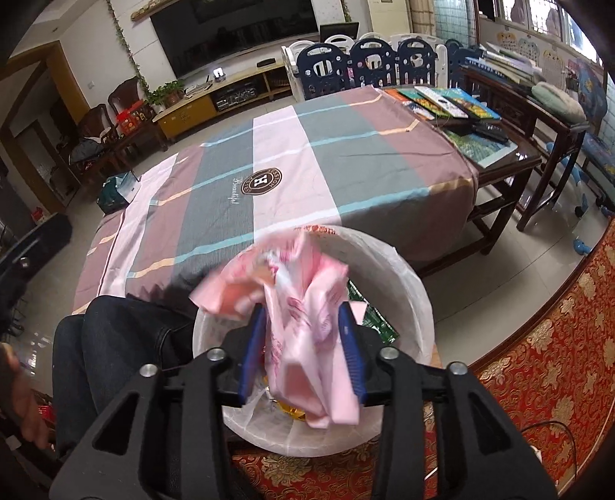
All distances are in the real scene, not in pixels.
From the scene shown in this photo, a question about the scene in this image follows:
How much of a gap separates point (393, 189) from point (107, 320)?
1.522ft

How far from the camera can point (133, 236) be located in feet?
1.44

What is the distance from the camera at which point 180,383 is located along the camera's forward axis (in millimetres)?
63

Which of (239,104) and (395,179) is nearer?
(395,179)

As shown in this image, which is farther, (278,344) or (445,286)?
(445,286)

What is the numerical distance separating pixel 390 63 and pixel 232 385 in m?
1.90

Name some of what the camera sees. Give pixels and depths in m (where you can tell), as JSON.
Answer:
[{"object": "blurred pink plastic bag", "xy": [303, 307], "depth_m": 0.118}, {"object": "bin", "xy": [407, 277], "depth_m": 0.244}, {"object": "red patterned seat", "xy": [538, 346]}]

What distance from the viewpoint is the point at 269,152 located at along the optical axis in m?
0.49

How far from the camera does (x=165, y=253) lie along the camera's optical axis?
1.227 feet

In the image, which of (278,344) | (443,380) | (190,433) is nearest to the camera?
(190,433)

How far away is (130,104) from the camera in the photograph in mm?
1822

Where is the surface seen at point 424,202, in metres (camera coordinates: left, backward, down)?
(-0.189, -0.336, -0.074)

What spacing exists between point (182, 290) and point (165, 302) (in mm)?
49

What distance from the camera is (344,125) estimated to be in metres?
0.49

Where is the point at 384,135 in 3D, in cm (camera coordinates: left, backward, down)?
(-16.9, -43.8, -23.9)

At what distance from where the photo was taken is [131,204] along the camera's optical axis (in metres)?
0.54

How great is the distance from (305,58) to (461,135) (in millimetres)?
1277

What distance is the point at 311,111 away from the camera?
58.8cm
